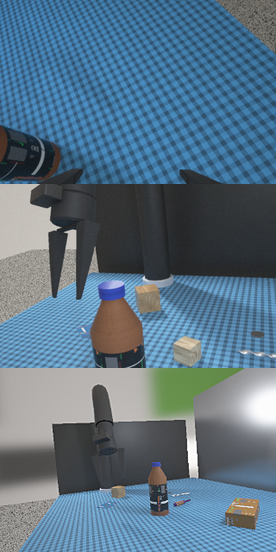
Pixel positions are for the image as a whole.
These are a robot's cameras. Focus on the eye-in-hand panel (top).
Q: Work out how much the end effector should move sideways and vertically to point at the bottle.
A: 12.8 centimetres to the left; 0.2 centimetres up
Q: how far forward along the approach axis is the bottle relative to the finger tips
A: 4.5 centimetres
